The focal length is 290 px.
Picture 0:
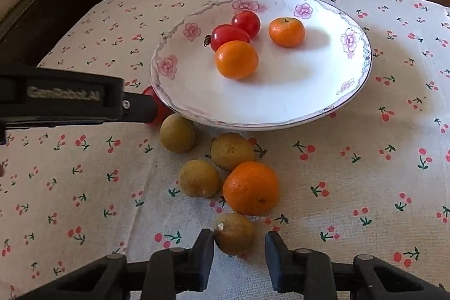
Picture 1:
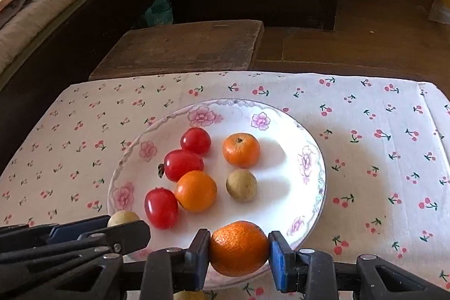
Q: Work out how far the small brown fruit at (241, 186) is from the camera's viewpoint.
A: 22.9 centimeters
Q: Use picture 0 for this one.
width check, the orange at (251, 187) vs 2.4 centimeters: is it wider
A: yes
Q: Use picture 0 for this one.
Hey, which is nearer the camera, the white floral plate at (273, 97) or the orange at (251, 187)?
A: the orange
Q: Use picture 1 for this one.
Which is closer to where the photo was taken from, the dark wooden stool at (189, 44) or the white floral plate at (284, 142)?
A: the white floral plate
